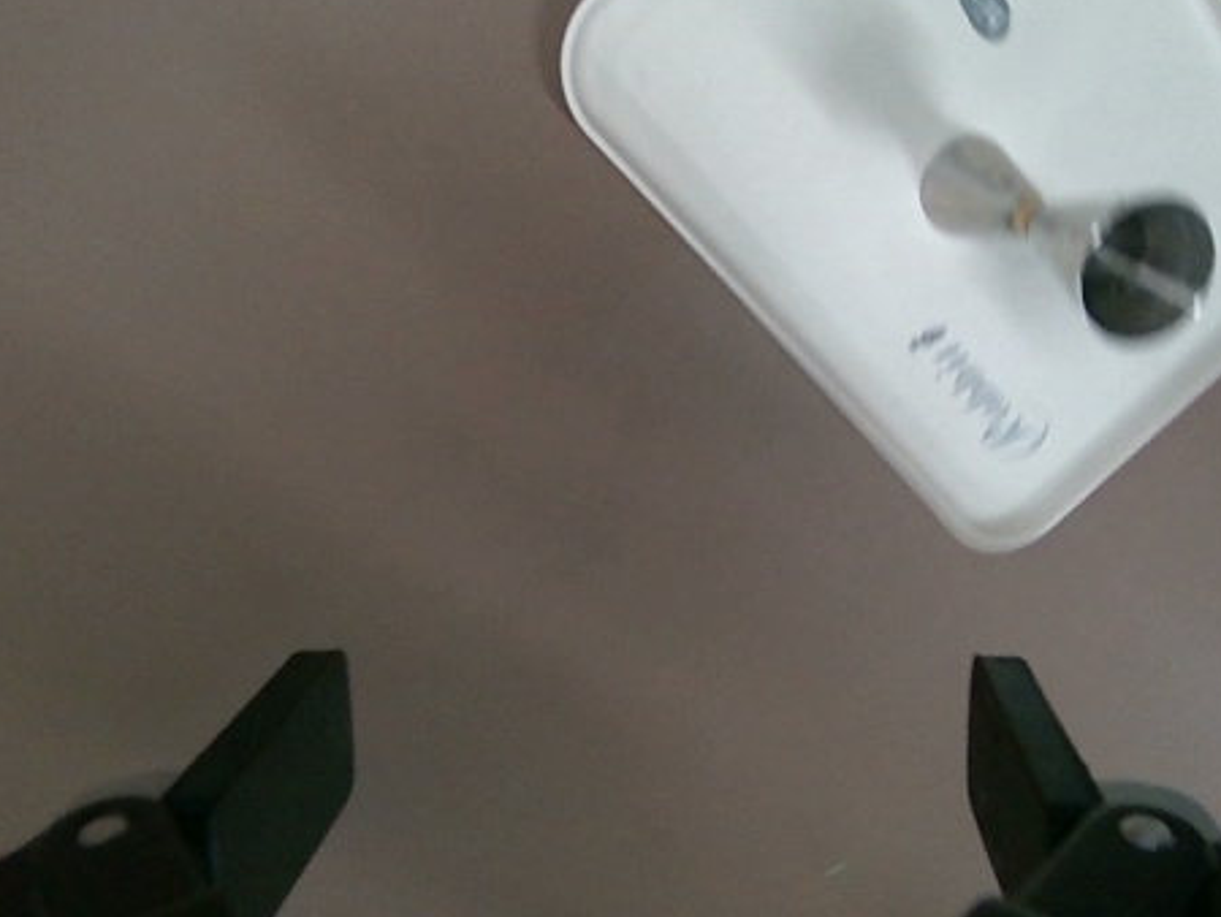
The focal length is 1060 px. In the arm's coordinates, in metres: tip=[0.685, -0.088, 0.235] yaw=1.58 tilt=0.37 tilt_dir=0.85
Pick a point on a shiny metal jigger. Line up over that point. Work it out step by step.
Shiny metal jigger: pixel (1140, 253)
Where the gripper would land: (509, 290)
Offset right in the picture: about 0.178 m
Offset up in the picture: about 0.025 m
Picture right, in the arm's axes = (cos(yaw), sin(yaw)) = (cos(1.58), sin(1.58)) = (-0.009, 1.000)
Picture up, in the arm's axes = (-sin(yaw), cos(yaw)) = (-1.000, -0.009)
Move = offset right * picture right + offset up * picture up = 0.178 * (-0.009, 1.000) + 0.025 * (-1.000, -0.009) = (-0.027, 0.178) m
Goal = tip + move = (0.685, -0.088) + (-0.027, 0.178) = (0.658, 0.090) m
Length of the move = sqrt((-0.027)^2 + 0.178^2) = 0.180 m
Lined up before the move (within 0.02 m)? 0.180 >= 0.02, so no
